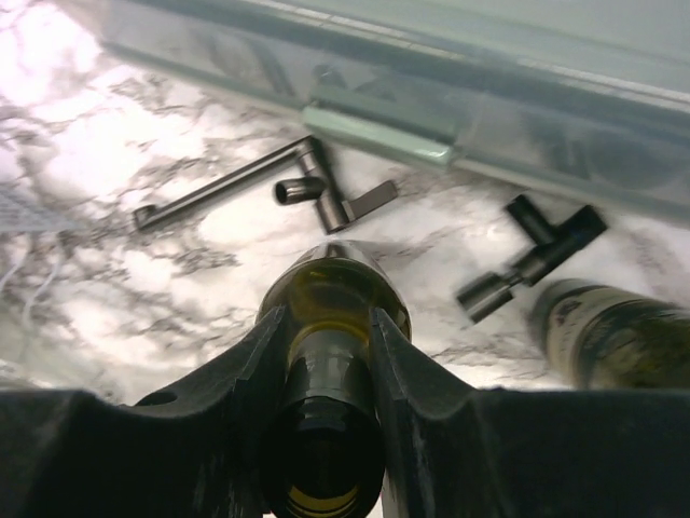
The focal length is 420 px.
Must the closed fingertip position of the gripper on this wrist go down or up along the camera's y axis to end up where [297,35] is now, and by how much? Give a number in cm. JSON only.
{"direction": "up", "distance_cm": 11.6}

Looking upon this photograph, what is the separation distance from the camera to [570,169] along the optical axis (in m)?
0.230

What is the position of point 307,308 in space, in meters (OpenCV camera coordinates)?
(-0.016, 0.018, 0.167)

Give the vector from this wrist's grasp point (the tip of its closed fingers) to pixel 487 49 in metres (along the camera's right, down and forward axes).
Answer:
(0.057, -0.097, 0.004)

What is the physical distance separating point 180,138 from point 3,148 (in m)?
0.211

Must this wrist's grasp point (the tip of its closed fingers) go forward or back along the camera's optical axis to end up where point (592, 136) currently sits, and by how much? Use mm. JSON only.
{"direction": "forward", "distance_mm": 26}

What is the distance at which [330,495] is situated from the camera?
94mm

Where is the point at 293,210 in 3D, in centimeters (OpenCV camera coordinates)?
(-5.0, -4.7, 38.8)

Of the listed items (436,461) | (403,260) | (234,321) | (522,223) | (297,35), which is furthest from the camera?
(234,321)

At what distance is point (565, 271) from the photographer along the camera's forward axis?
346mm

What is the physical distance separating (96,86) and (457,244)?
386mm

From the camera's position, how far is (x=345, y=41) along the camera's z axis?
0.559 ft

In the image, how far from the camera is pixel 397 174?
1.201 ft

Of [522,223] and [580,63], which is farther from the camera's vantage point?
[522,223]

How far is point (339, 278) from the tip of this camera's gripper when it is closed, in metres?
0.033

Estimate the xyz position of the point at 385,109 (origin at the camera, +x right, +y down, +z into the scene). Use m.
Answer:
(0.020, -0.082, 0.226)

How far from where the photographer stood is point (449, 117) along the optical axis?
21.0cm

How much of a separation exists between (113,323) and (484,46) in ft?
1.412

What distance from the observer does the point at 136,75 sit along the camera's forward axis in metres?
0.410

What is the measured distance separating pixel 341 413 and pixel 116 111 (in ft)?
1.430

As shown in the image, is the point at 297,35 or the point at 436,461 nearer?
the point at 436,461

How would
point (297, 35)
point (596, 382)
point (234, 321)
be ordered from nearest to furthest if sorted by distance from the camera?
point (297, 35), point (596, 382), point (234, 321)

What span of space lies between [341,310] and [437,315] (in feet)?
0.731

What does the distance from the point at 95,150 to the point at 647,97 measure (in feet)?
1.509

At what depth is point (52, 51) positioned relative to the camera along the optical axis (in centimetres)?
42.7

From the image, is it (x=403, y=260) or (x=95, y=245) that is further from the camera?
(x=95, y=245)

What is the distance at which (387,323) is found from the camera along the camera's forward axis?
0.124 metres
